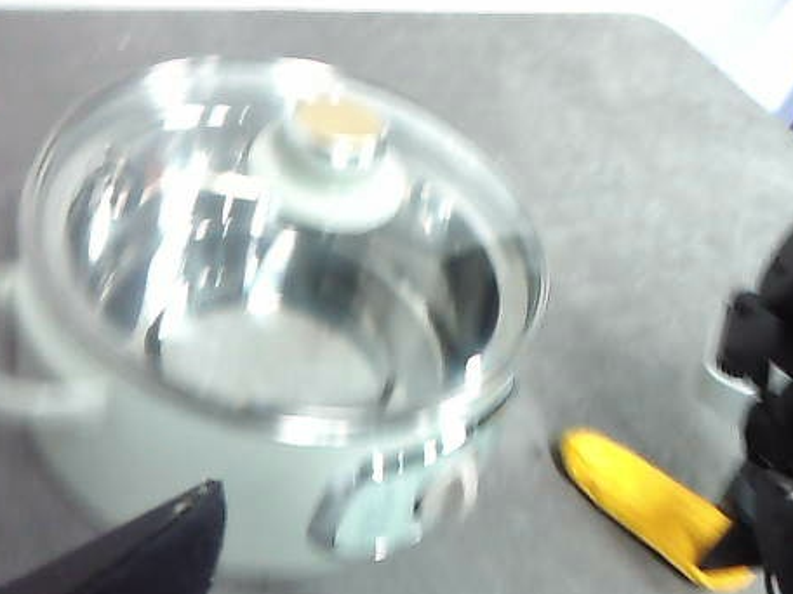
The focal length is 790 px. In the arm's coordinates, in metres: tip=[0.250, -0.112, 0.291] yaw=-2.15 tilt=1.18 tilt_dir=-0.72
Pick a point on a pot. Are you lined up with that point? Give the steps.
Pot: pixel (131, 429)
Going straight down, the gripper lands: below the picture
Offset right in the picture ~ -0.094 m
Offset up in the picture ~ 0.126 m
Picture right, in the arm's axes = (cos(yaw), sin(yaw)) = (cos(-2.15), sin(-2.15)) = (-0.547, -0.837)
Picture up, in the arm's axes = (-sin(yaw), cos(yaw)) = (0.837, -0.547)
Move = offset right * picture right + offset up * picture up = -0.094 * (-0.547, -0.837) + 0.126 * (0.837, -0.547) = (0.157, 0.010) m
Goal = tip + move = (0.250, -0.112) + (0.157, 0.010) = (0.407, -0.102) m
Length of the move = sqrt(0.157**2 + 0.010**2) = 0.157 m
Lined up (within 0.02 m)? 0.157 >= 0.02, so no
